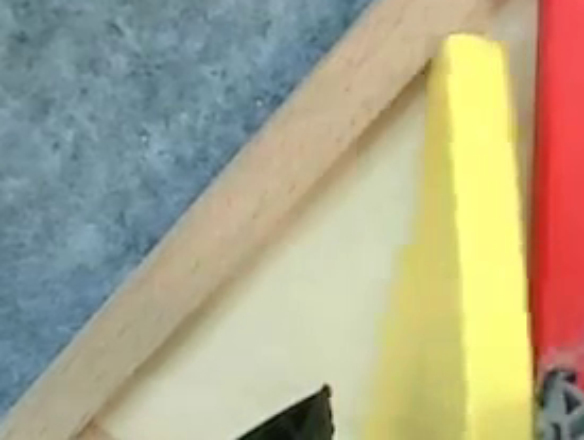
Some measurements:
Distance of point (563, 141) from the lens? 12.7 centimeters
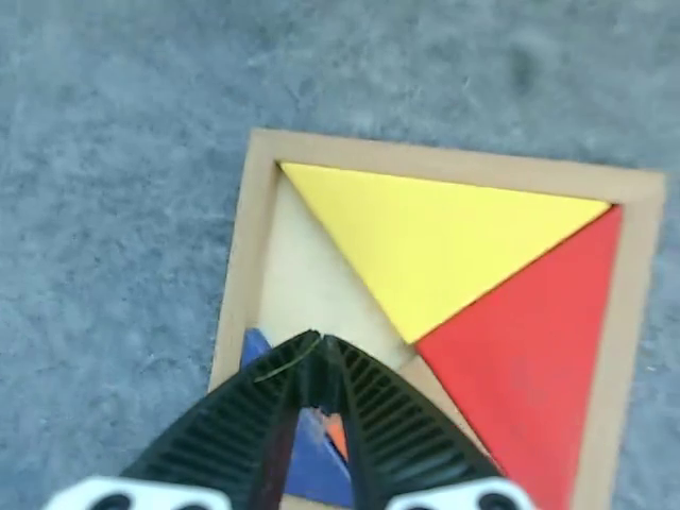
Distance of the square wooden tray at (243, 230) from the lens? 15.1 centimeters
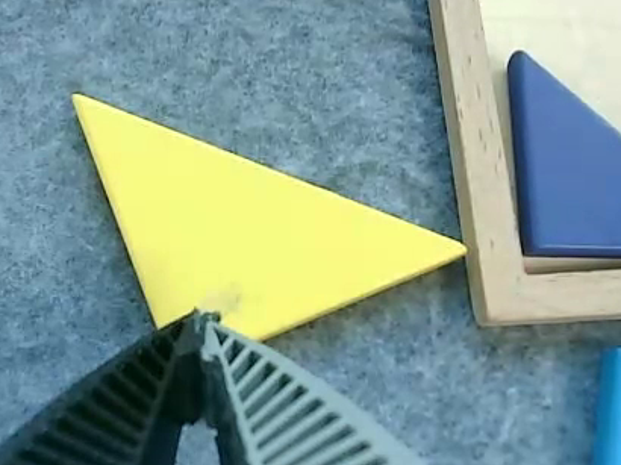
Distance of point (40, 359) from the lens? 14.3 centimeters
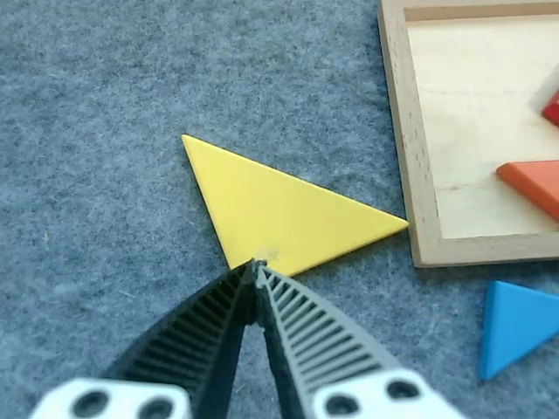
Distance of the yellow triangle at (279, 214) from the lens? 14.6 centimeters
